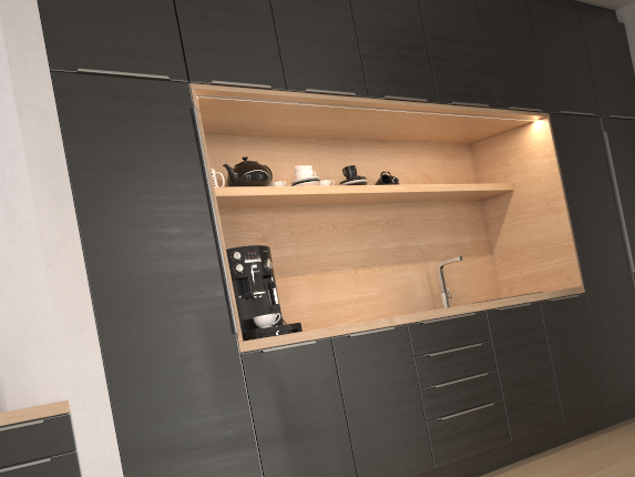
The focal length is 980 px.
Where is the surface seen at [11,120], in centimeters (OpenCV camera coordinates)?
(-104, -40, 349)

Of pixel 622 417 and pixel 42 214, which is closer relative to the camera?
pixel 42 214

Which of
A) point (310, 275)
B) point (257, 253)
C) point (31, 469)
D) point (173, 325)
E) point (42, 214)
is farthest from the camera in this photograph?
point (310, 275)

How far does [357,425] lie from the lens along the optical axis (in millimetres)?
4213

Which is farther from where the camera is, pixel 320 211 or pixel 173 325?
pixel 320 211

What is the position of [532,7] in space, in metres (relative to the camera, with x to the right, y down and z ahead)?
(1.30, -1.39, 5.94)

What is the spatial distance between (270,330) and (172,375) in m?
0.53

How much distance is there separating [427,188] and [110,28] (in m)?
2.18

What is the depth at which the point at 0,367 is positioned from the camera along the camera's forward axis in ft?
12.1

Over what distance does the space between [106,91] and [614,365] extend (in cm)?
350

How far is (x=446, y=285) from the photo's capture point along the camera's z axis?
5.76 meters

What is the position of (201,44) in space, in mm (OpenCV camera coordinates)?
(-466, -779, 4091)

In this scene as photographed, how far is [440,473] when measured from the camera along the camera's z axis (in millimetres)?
4581

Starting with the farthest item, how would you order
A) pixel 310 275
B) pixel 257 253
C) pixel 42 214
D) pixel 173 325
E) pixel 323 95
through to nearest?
pixel 310 275 → pixel 323 95 → pixel 257 253 → pixel 173 325 → pixel 42 214

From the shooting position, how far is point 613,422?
5704mm

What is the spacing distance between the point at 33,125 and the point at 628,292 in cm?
394

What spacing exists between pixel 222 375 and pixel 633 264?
3.35 m

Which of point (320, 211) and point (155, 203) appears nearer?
point (155, 203)

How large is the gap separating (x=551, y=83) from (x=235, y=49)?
244 centimetres

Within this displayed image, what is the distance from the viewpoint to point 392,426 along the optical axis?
172 inches

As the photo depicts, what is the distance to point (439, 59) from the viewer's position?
5183 mm

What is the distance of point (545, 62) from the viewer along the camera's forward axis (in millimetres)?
5915

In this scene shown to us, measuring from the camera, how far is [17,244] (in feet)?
11.6
